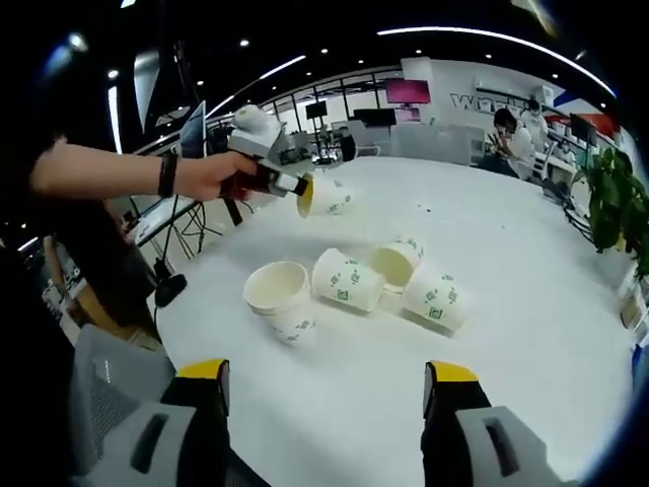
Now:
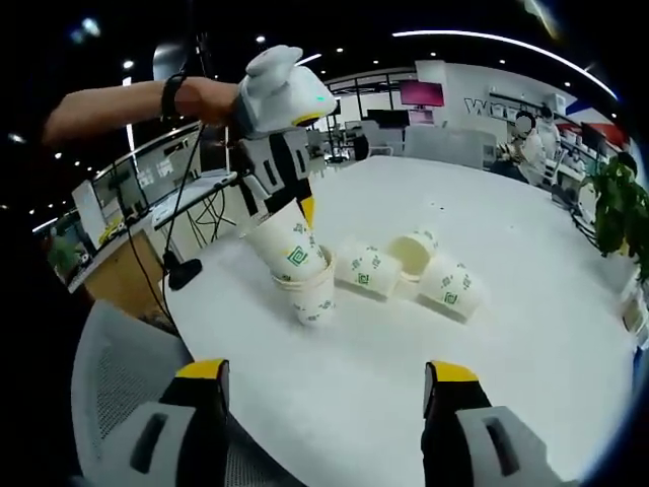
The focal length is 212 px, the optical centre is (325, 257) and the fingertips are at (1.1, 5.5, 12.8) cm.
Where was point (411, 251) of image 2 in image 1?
[393, 262]
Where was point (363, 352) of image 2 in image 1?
[345, 372]
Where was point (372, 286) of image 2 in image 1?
[352, 302]
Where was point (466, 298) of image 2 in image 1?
[453, 312]
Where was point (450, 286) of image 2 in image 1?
[434, 300]
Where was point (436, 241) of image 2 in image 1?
[421, 250]
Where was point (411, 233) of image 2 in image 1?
[393, 243]
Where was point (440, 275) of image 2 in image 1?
[424, 288]
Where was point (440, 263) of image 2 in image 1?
[425, 274]
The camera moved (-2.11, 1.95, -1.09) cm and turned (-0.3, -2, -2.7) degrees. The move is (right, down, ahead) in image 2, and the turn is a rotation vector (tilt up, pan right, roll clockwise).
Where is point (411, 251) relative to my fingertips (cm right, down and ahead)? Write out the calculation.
Match in image 1: (393, 262)
Lens distortion: too large to triangulate
Estimated depth: about 29.2 cm
Right of the camera: about 12.5 cm
Down from the camera: about -0.9 cm
Offset = (right, down, depth) - fingertips = (12.5, -0.9, 29.2) - (1.1, 5.5, 12.8) = (11.4, -6.4, 16.4) cm
Would closing now pinch that exact spot? no
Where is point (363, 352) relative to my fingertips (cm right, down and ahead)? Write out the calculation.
Match in image 1: (345, 372)
Lens distortion: too large to triangulate
Estimated depth: about 23.3 cm
Right of the camera: about 4.5 cm
Down from the camera: about 11.4 cm
Offset = (right, down, depth) - fingertips = (4.5, 11.4, 23.3) - (1.1, 5.5, 12.8) = (3.4, 5.9, 10.5) cm
Would closing now pinch that exact spot? no
